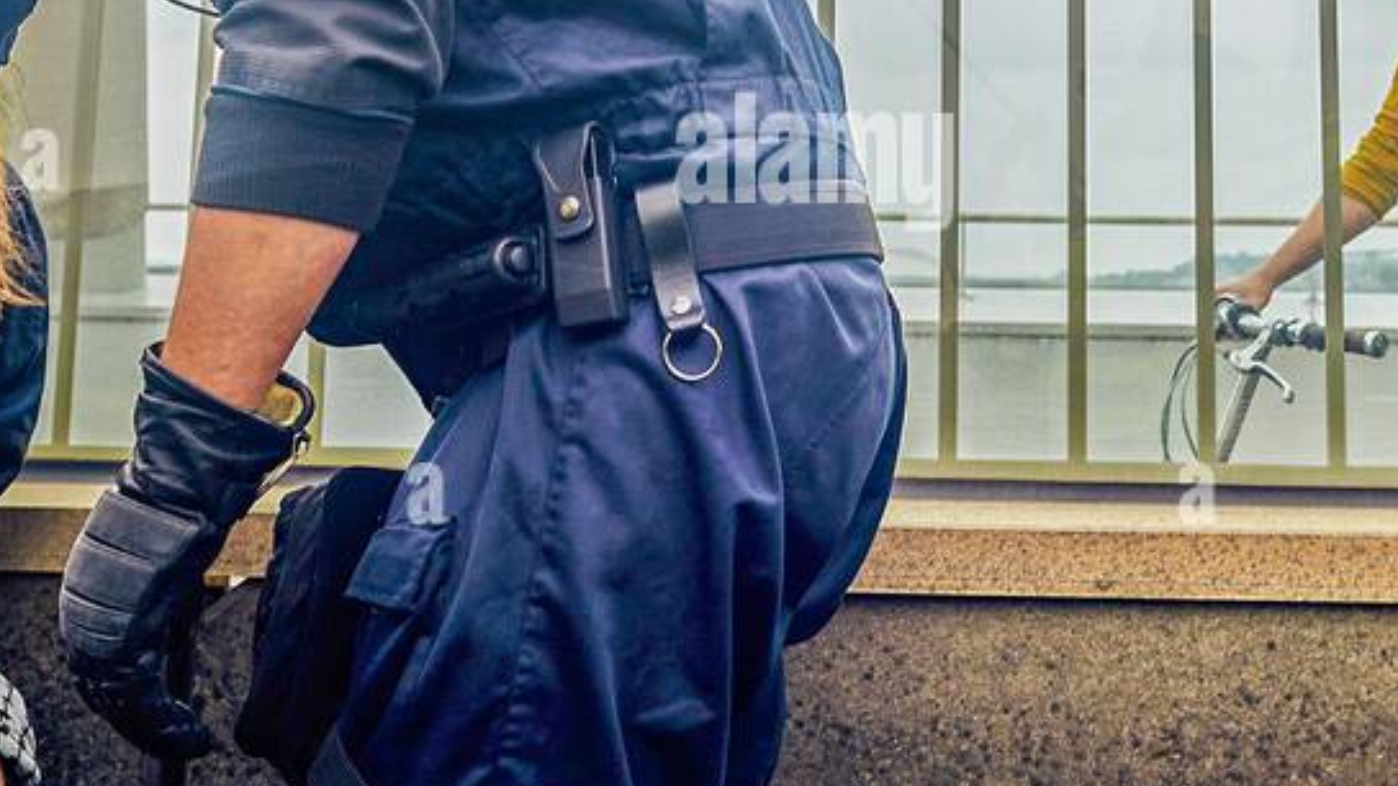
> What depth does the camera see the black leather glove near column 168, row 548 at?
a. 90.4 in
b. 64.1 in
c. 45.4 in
c.
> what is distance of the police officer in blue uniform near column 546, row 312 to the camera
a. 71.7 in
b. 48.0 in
b.
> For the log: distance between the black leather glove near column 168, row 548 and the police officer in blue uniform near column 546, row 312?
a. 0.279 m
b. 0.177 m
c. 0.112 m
a.
